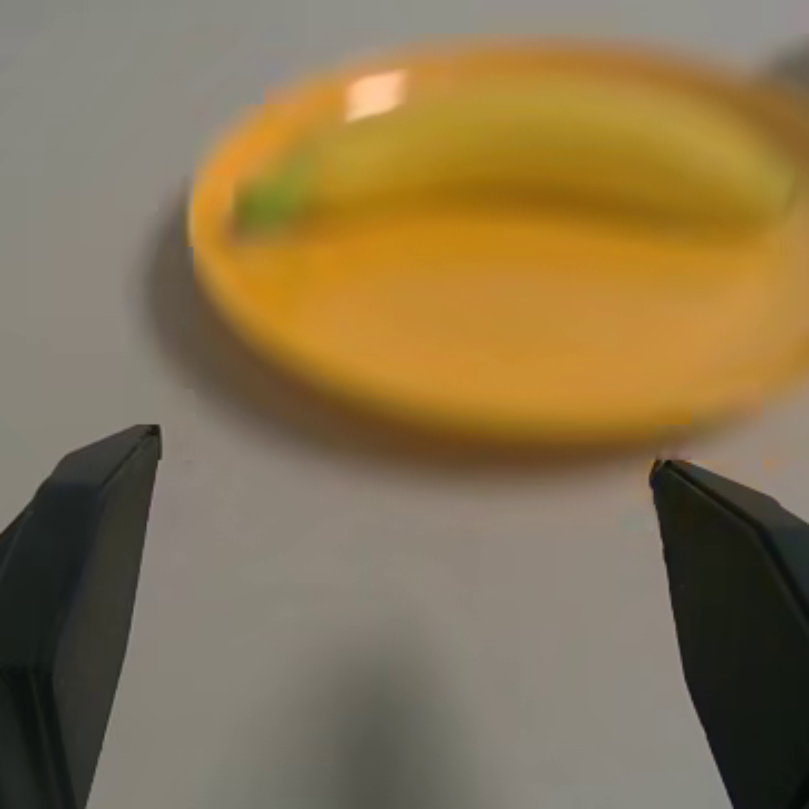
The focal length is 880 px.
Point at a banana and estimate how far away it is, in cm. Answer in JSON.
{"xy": [594, 141], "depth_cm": 27.4}
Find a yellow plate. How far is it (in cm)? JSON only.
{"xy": [530, 323], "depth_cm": 24.3}
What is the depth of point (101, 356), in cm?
24.5
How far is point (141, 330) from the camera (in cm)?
25.1
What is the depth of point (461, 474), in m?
0.210
